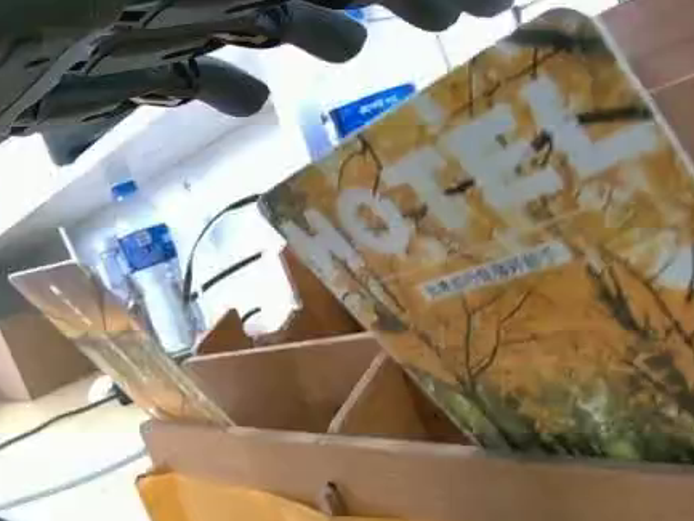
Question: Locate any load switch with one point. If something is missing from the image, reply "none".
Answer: none

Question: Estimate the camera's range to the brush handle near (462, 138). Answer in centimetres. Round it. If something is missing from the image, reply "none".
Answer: none

Question: The card near (563, 281) is how far from the camera (centimetres)? Round it. If something is missing from the image, reply "none".
Answer: 7 cm

